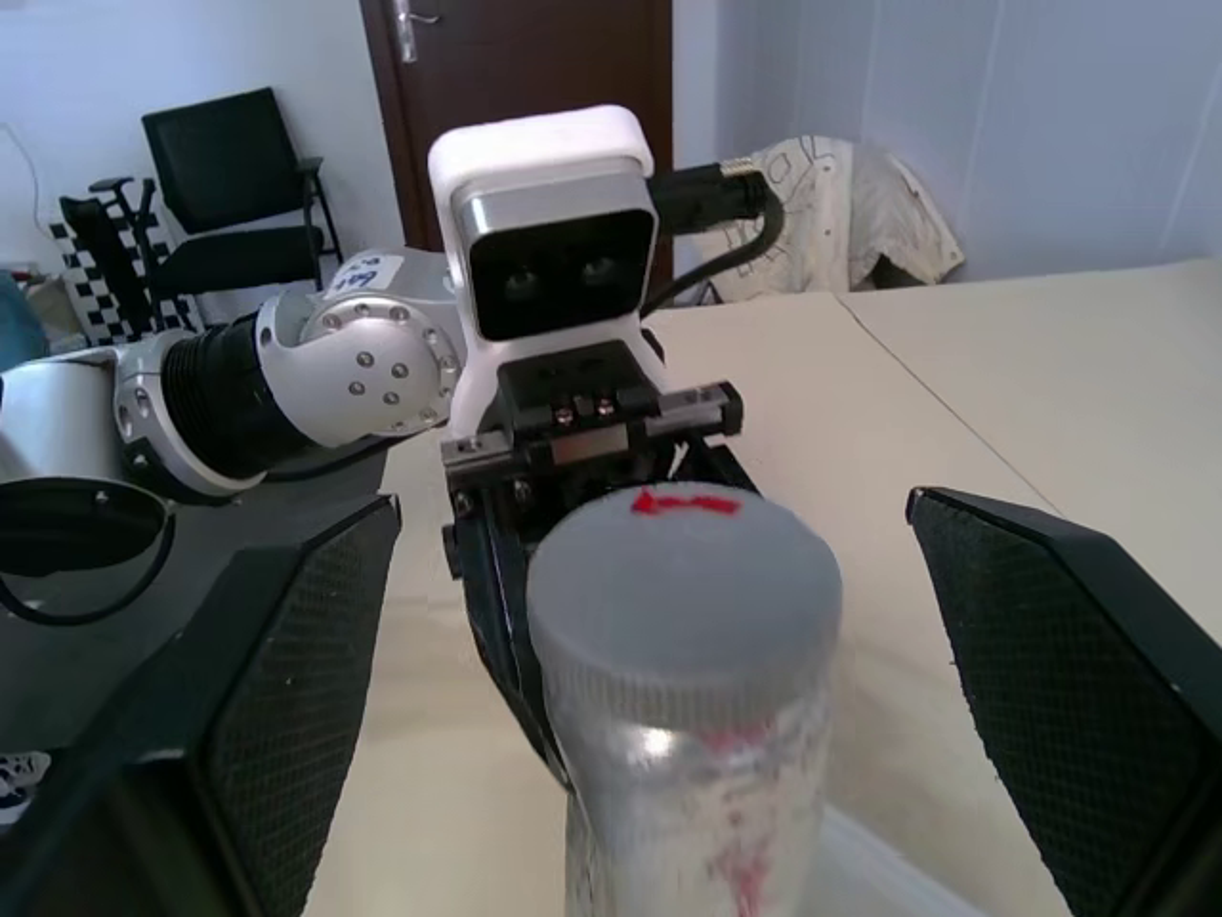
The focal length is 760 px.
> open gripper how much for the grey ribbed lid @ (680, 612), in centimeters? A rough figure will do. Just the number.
5
